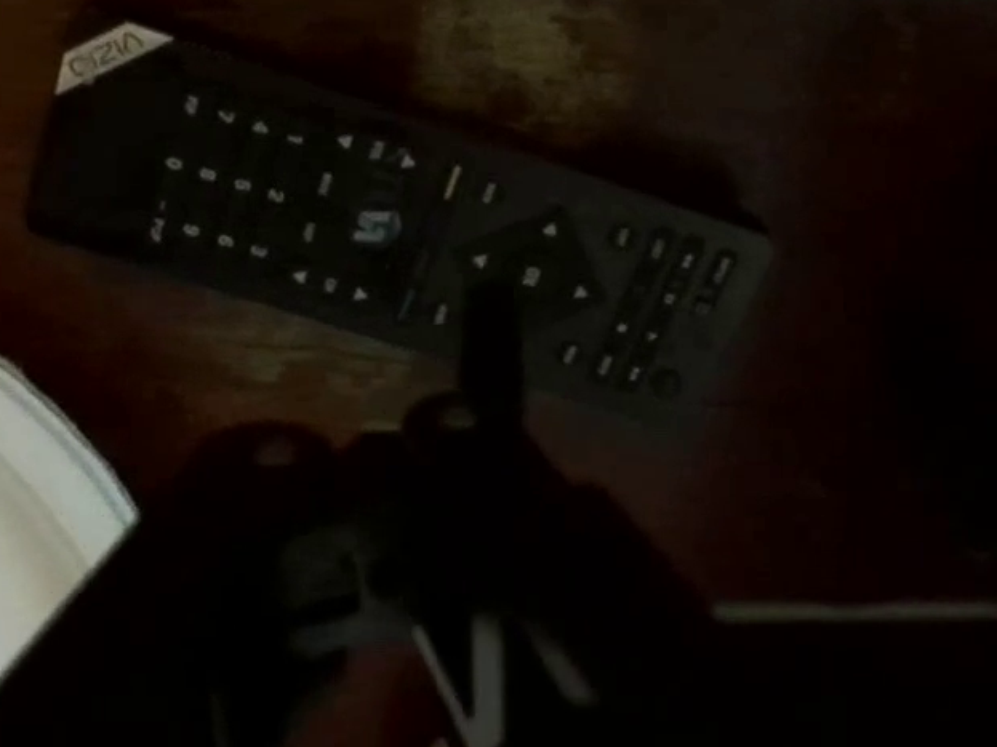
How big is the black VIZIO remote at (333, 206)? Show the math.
Actual size ≈ 16.2 cm
Endpoints: (49, 116), (734, 333)
Size in the image = √((734 − 49)² + (333 − 116)²) = 719 px
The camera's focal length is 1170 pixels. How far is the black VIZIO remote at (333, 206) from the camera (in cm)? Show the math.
Distance = focal length × actual size / size in the image = 1170 × 16.2 / 719 = 26.4 cm
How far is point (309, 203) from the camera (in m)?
0.260
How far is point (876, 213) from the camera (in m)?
0.292
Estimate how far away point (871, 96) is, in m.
0.281
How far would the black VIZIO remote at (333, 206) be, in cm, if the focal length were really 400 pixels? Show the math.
Distance = focal length × actual size / size in the image = 400 × 16.2 / 719 = 9.0 cm
